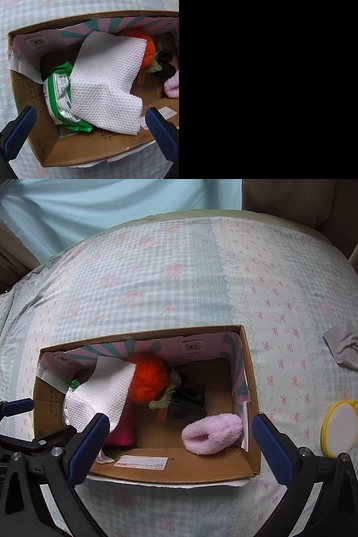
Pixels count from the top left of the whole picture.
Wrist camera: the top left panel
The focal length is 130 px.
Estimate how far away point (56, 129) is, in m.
0.20
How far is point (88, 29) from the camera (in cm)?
16.4
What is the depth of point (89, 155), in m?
0.13
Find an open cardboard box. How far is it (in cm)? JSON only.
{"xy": [82, 154], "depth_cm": 13.6}
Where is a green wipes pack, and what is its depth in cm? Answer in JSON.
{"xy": [61, 97], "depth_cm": 17.0}
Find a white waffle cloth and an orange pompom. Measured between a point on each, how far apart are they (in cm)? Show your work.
White waffle cloth: pixel (108, 86), depth ≈ 16.3 cm
Orange pompom: pixel (148, 47), depth ≈ 17.9 cm
Offset across the image ≈ 8.5 cm
Depth offset = 17.9 − 16.3 = 1.6 cm
Total distance = √(offset across the image² + depth offset²) = √(8.5² + 1.6²) = 8.6 cm
